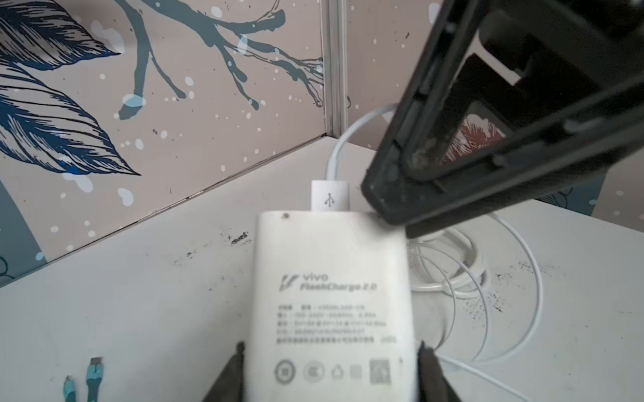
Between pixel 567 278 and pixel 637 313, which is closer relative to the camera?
pixel 637 313

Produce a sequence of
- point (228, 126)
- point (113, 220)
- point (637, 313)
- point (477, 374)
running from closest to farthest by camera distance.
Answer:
1. point (477, 374)
2. point (637, 313)
3. point (113, 220)
4. point (228, 126)

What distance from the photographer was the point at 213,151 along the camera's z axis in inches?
23.11

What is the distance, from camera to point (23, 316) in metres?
0.35

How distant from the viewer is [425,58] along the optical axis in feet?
0.27

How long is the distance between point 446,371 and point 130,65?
1.689ft

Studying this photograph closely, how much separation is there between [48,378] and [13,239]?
21.9 centimetres

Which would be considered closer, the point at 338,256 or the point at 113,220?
the point at 338,256

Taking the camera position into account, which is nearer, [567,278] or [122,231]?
[567,278]

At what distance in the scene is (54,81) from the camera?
404 millimetres

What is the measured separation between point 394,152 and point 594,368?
0.31m

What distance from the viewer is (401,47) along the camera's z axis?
59.9 cm

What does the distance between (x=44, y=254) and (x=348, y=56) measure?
23.86 inches

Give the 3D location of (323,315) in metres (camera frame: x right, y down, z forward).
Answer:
(0.001, 0.027, 0.087)

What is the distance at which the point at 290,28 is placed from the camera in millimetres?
624

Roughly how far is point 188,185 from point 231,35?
25.0cm

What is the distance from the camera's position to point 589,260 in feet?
1.22

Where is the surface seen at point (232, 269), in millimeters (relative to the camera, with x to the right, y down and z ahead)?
(-103, 74, 391)

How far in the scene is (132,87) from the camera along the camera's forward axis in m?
0.47

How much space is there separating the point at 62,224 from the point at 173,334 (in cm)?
26.0

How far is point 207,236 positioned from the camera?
1.458 ft

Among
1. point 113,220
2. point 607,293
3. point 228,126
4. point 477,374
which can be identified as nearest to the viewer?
point 477,374

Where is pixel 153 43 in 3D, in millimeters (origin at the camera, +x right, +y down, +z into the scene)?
(-242, -214, 468)
